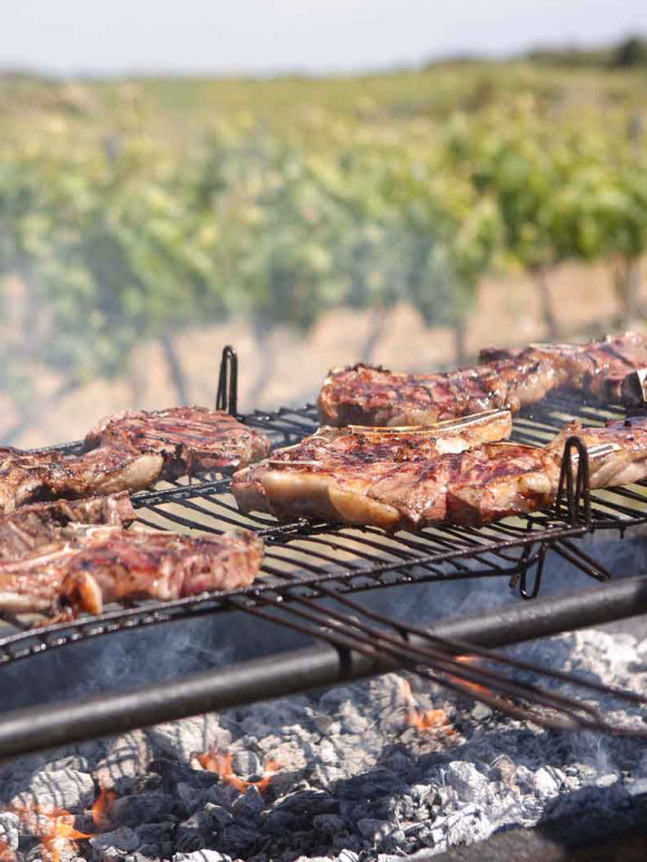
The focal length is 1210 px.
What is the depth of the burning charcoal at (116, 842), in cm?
352.1
